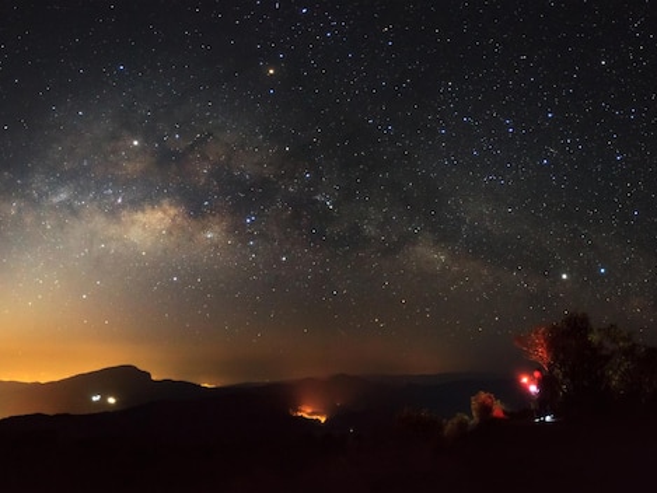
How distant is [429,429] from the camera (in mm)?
31965

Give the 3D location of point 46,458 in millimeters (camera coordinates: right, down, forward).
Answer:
(-10082, 7604, 25091)

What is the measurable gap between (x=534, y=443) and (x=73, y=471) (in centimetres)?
1520

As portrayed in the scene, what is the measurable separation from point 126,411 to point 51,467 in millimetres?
41961

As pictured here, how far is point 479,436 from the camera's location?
975 inches

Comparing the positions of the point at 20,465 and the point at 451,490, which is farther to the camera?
the point at 20,465

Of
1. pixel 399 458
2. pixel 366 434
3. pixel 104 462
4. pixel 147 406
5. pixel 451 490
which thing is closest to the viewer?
pixel 451 490

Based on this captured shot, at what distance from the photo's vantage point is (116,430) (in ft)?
148

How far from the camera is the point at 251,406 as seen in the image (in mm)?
70985

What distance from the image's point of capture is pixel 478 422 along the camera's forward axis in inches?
1251

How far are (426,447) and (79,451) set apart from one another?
13521 mm

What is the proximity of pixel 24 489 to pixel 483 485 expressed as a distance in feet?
42.5

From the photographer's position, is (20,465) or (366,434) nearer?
(20,465)

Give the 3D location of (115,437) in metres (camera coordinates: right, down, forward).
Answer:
(-10.27, 9.22, 33.84)

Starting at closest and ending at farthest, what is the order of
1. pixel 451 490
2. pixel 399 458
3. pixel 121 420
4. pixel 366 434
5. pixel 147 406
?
pixel 451 490
pixel 399 458
pixel 366 434
pixel 121 420
pixel 147 406

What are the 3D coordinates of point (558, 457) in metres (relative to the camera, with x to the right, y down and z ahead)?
(6.49, 5.97, 20.09)

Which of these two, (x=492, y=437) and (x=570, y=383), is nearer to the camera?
(x=492, y=437)

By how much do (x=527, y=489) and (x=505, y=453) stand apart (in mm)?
3752

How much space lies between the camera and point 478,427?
27.4m

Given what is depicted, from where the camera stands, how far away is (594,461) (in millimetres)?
19390

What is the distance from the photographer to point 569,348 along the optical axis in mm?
33754

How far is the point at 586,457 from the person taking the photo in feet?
65.4

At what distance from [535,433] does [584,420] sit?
9.91ft
